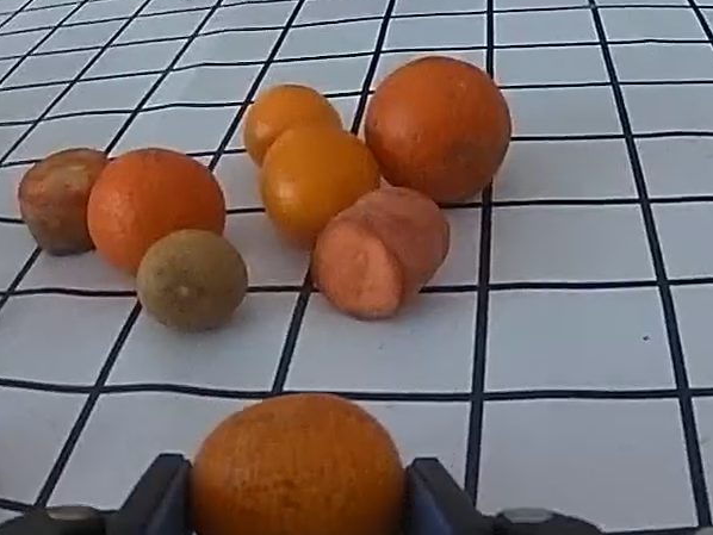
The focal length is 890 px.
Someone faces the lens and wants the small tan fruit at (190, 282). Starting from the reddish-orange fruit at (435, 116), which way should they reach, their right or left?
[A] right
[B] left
A
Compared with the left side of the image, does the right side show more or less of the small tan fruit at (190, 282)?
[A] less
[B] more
A
